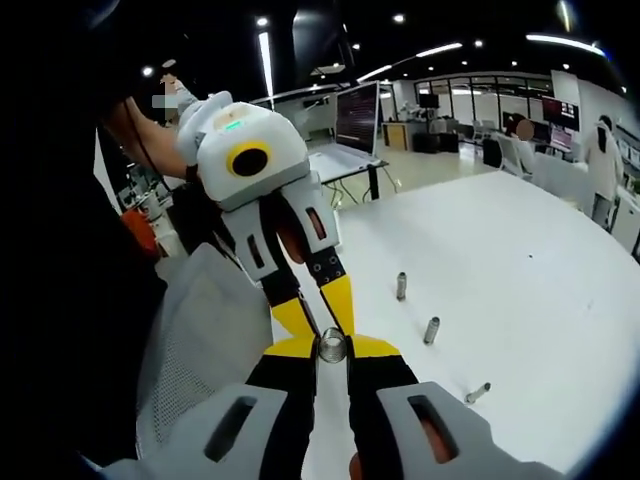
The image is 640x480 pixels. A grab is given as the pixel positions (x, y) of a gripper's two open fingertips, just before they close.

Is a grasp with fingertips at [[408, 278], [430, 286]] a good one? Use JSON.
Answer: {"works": false, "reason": "misses"}

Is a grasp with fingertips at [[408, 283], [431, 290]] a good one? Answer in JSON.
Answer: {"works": false, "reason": "finger_hits_object"}

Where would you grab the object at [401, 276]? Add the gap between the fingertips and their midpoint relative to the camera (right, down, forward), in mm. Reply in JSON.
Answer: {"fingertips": [[389, 284], [412, 292]], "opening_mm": 43, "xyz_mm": [121, 73, 333]}

